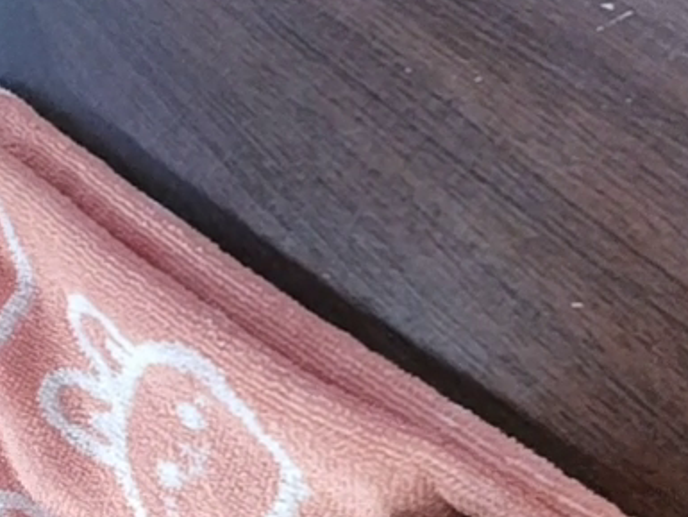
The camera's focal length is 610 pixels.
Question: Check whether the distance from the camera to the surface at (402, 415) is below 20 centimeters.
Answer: Yes

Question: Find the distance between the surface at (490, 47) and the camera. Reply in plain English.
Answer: The camera sees the surface at (490, 47) at a depth of 10.1 centimeters.

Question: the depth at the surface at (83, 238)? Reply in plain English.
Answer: The surface at (83, 238) lies at roughly 12.6 centimeters from the camera.

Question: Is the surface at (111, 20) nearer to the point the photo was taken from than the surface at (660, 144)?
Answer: No

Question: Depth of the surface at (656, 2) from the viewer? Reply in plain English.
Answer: The photo places the surface at (656, 2) at a depth of 8.8 centimeters.

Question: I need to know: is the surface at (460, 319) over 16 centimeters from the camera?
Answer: No

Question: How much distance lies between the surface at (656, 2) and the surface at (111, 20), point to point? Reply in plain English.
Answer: A straight line from the surface at (656, 2) to the surface at (111, 20) would be 13.6 centimeters long.

